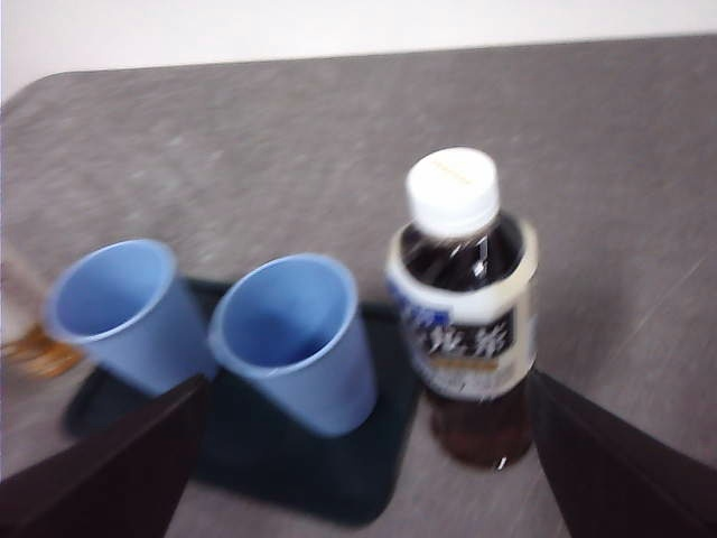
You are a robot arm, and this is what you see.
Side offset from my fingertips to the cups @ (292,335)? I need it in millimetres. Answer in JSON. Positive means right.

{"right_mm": -51}

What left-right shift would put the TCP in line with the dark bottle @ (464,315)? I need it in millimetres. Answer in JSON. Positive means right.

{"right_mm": 35}

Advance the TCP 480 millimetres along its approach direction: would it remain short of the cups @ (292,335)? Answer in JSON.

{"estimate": false}

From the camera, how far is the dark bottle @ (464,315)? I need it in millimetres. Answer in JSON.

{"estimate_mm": 189}

